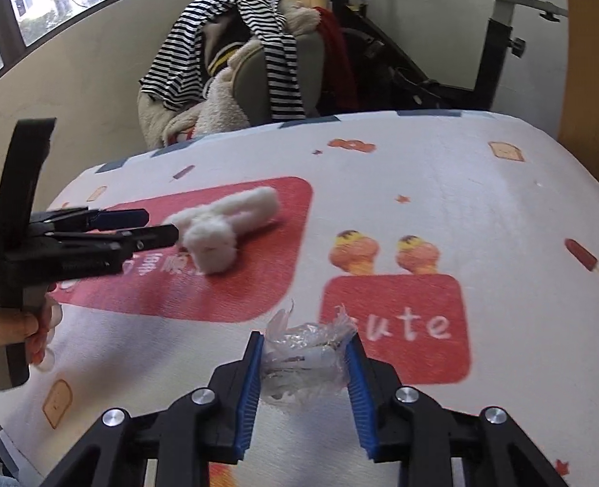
lens-to-table located at (474, 208) distance: 225 mm.
the spot at (549, 233) vs the spot at (274, 83) nearer: The spot at (549, 233).
lens-to-spot at (415, 104) distance: 669 mm.
